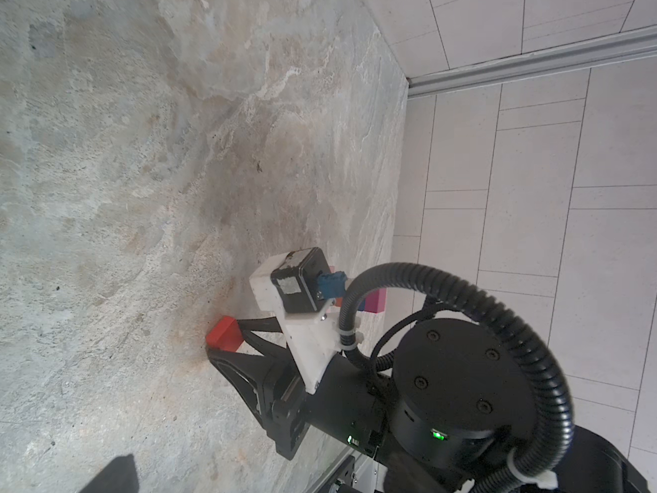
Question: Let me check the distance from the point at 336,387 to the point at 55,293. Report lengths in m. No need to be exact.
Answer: 0.19 meters

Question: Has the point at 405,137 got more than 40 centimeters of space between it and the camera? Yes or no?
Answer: yes

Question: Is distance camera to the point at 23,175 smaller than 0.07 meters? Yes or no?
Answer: no

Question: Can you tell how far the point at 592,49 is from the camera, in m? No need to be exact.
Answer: 0.74 meters

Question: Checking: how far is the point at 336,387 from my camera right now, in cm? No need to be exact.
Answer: 24 centimeters

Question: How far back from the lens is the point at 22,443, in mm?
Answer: 153 millimeters

